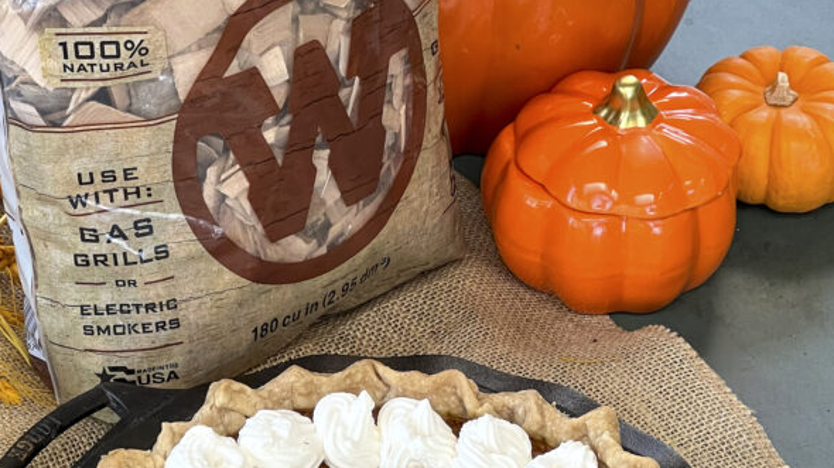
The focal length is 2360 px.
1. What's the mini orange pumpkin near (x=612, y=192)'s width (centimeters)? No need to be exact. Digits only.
11
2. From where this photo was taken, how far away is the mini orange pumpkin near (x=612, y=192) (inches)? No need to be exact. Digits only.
42
